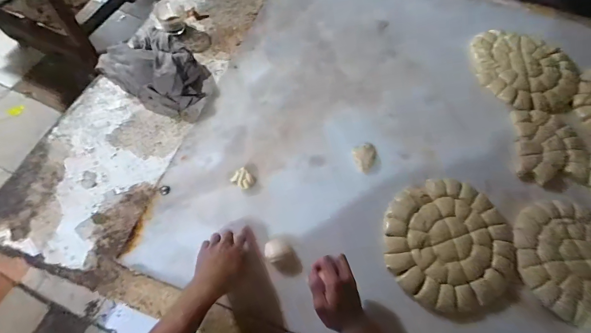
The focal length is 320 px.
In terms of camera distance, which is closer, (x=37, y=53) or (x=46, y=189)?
(x=46, y=189)

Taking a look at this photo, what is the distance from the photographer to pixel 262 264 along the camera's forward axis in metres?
0.663

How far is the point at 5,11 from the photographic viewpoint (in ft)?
5.708

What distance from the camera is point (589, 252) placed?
0.693 m

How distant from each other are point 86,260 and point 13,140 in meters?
1.729

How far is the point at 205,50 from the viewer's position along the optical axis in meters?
0.907

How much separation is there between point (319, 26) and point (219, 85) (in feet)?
1.263

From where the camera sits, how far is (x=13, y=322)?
1.551m

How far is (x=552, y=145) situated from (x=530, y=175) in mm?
95

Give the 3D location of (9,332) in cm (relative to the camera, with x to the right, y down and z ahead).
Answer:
(-134.3, 78.2, 151.4)

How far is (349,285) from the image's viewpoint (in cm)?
56.4

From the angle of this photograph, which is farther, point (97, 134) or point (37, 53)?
point (37, 53)

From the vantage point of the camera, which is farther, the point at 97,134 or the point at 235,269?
the point at 97,134

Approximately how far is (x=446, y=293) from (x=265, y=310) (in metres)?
0.361

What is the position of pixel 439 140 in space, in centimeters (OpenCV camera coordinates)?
(44.1, -7.8, 98.5)

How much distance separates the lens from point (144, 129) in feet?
2.587

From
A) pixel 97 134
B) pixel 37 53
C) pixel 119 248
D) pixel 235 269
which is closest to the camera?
pixel 235 269

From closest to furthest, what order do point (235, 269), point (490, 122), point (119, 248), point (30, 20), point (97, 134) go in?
1. point (235, 269)
2. point (119, 248)
3. point (97, 134)
4. point (490, 122)
5. point (30, 20)

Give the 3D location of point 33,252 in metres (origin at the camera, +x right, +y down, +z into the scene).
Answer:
(-0.524, 0.173, 0.644)

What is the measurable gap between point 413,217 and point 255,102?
47.6cm

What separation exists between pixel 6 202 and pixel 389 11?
1.176 meters

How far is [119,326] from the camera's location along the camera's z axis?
1.456 metres

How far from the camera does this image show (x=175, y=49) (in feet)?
2.629
